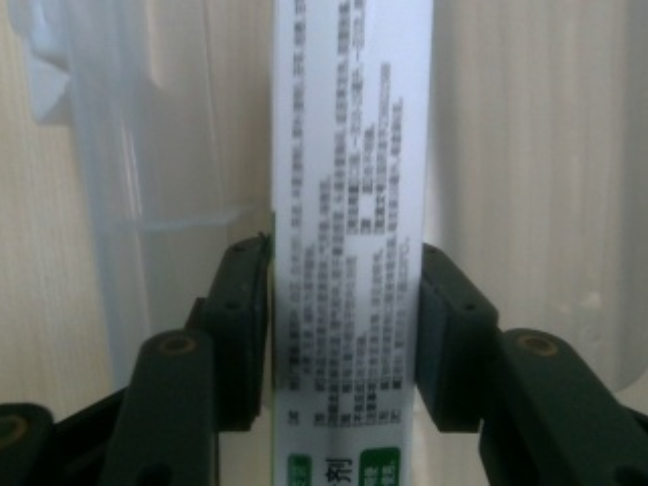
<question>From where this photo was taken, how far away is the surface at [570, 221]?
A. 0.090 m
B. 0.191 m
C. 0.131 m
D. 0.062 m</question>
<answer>B.</answer>
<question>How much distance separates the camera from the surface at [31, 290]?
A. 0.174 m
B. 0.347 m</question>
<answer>A.</answer>
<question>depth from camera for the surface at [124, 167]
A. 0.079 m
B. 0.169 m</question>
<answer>B.</answer>
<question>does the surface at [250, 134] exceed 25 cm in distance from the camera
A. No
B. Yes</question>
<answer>A.</answer>
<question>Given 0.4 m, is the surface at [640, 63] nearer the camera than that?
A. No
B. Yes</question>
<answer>B.</answer>
